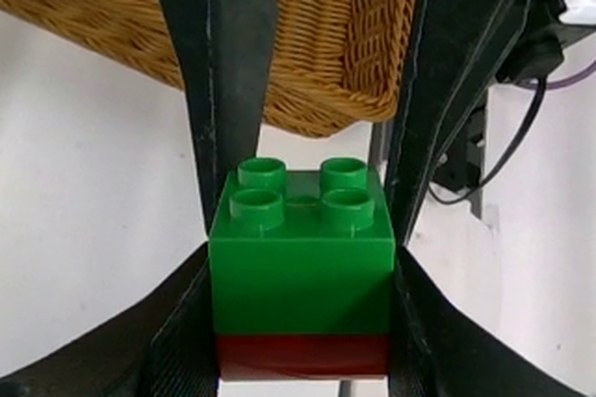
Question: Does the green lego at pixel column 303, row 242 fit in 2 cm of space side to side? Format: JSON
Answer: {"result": false}

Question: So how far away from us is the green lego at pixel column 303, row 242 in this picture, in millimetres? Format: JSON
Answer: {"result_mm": 120}

